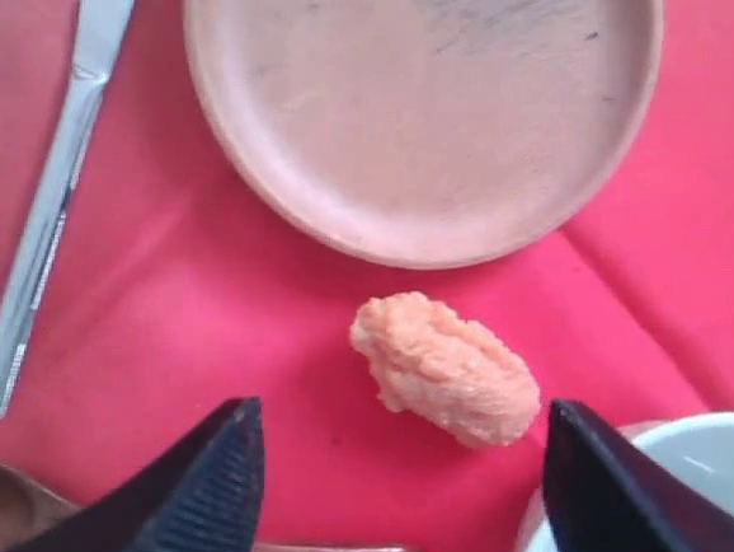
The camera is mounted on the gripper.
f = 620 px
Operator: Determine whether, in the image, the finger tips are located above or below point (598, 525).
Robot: above
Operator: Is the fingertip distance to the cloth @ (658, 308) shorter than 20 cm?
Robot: yes
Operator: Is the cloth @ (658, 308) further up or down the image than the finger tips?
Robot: up
